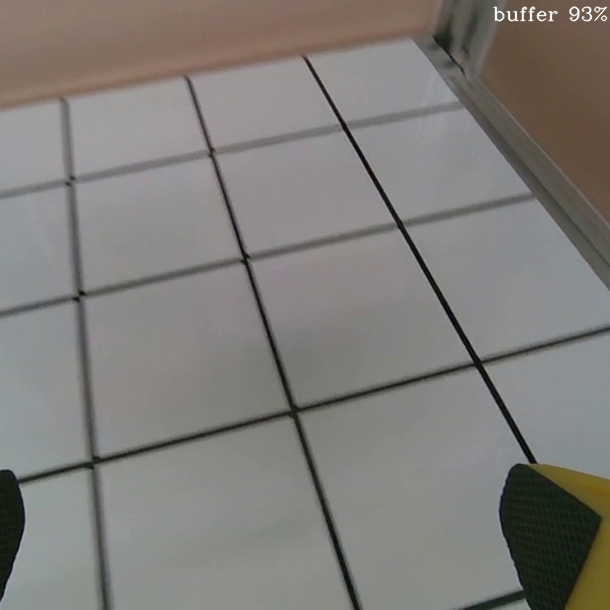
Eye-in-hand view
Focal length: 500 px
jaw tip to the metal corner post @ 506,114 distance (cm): 38.9
